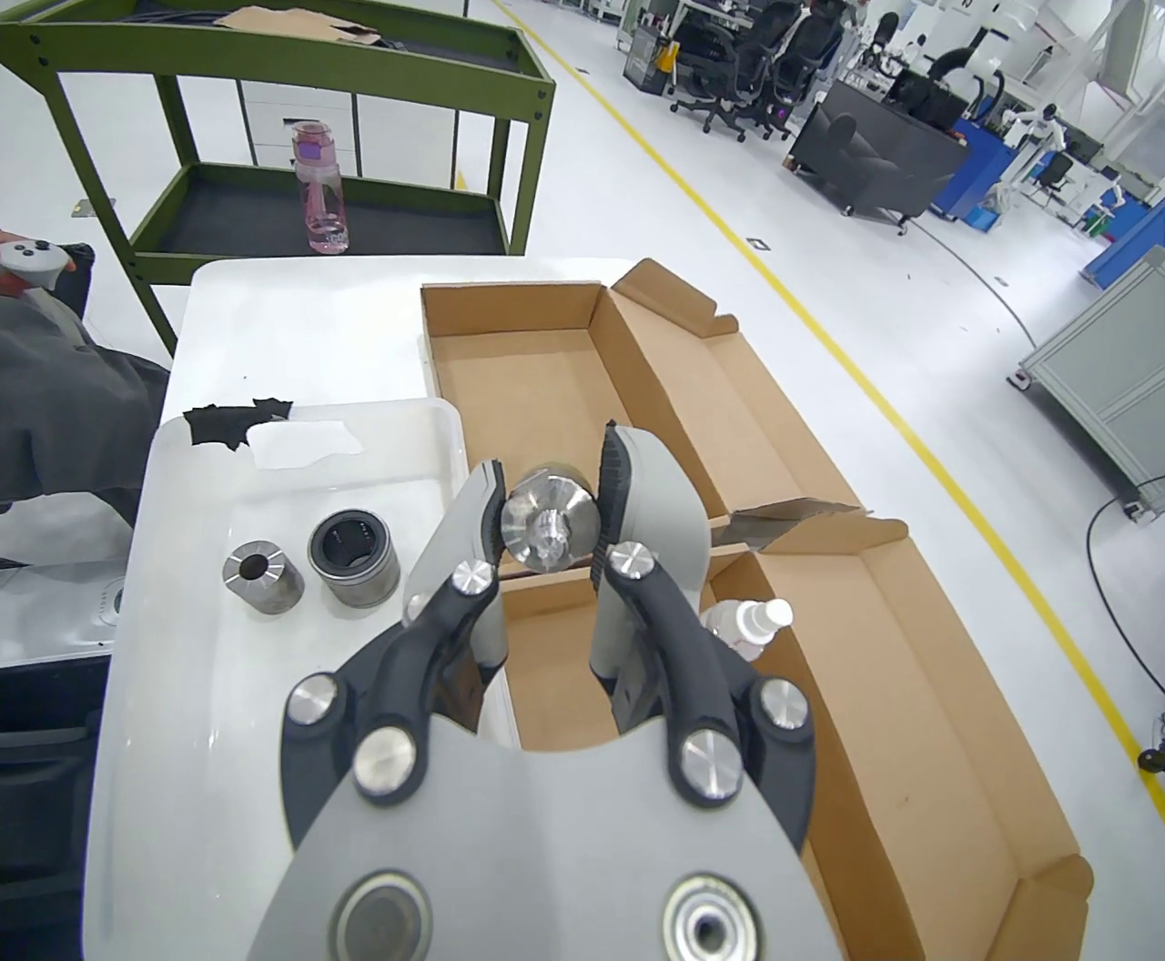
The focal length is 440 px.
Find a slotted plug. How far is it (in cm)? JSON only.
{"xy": [263, 575], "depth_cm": 28.4}
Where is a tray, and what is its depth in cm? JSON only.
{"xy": [184, 727], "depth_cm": 26.3}
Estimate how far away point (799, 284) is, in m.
2.171
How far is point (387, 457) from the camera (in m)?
0.369
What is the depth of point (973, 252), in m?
3.453
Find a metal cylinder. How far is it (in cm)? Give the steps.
Location: (548, 533)
Edges: (503, 541), (594, 501)
Size in the image = √((594 - 503)² + (541 - 501)²) = 99 px
Physical size ≈ 2.5 cm
Distance = focal length × physical size / size in the image = 440 × 2.5 / 99 = 11.1 cm
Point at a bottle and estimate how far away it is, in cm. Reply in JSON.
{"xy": [742, 624], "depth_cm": 26.0}
